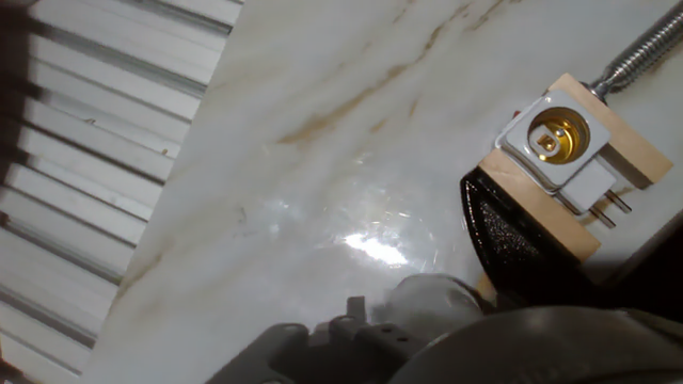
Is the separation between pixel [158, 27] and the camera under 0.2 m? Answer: No.
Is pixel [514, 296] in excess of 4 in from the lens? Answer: Yes.
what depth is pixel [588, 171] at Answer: 263 mm.
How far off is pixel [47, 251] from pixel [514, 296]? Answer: 310 mm.
